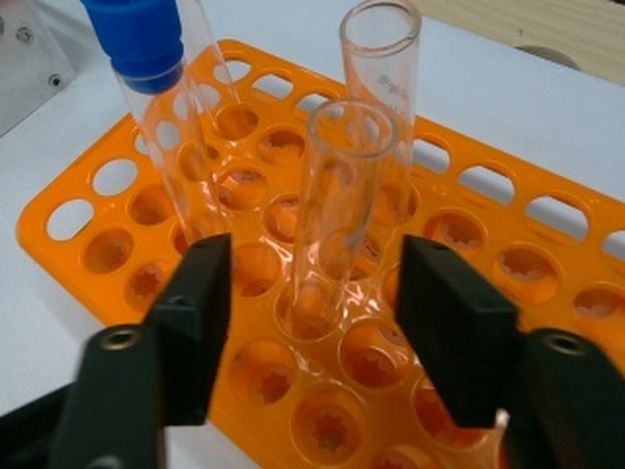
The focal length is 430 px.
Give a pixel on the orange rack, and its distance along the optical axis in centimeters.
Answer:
(545, 294), 12.6 centimeters

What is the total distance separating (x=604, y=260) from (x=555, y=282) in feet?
0.052

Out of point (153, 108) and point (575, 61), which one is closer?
point (153, 108)

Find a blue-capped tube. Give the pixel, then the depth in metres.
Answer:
[155, 59], 0.076 metres

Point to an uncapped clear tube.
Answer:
(342, 186)

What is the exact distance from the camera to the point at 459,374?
71 millimetres

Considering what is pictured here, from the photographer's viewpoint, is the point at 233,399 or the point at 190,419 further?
the point at 233,399

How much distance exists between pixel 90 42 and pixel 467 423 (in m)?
0.310

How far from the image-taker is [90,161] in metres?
0.156

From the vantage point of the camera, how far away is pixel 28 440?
5.7 centimetres

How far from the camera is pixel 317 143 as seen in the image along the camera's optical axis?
0.070m

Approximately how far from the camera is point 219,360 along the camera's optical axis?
0.079 metres

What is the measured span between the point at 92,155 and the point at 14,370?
0.097 metres

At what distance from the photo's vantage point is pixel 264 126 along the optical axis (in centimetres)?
16.0

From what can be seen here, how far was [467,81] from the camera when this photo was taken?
0.232m

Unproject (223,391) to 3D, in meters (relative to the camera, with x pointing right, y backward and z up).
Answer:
(-0.024, -0.114, -0.043)

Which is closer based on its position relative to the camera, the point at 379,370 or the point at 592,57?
the point at 379,370

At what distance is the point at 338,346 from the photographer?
0.119 meters

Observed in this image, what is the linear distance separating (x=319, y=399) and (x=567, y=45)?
270 millimetres

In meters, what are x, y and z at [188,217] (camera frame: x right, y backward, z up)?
(-0.036, -0.121, 0.005)
